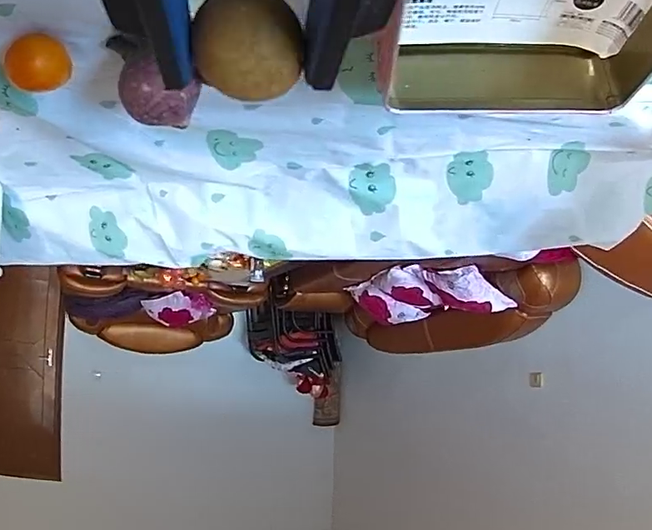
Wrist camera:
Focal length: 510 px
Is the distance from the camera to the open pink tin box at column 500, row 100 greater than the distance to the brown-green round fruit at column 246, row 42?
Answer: yes
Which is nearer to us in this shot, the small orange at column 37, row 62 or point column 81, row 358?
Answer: The small orange at column 37, row 62, I think.
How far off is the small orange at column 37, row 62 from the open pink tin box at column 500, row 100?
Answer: 0.8 ft or so.
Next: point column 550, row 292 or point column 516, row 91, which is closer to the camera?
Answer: It looks like point column 516, row 91 is nearer.
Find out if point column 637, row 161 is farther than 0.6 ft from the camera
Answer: yes
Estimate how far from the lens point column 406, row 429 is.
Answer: Roughly 13.0 ft from the viewpoint.
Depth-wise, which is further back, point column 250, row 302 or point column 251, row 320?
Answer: It would be point column 251, row 320.
